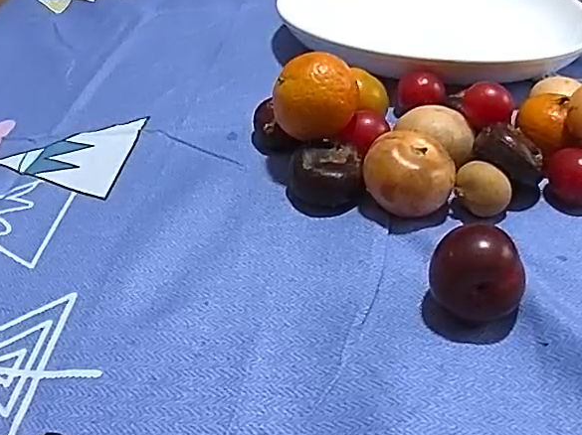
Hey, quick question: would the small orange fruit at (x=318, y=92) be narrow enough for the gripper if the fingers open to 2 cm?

no

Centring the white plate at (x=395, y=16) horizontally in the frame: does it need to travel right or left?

left

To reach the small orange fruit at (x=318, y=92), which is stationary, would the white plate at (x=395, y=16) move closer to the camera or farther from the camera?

closer

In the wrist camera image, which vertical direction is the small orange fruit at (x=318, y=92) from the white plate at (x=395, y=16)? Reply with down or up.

down

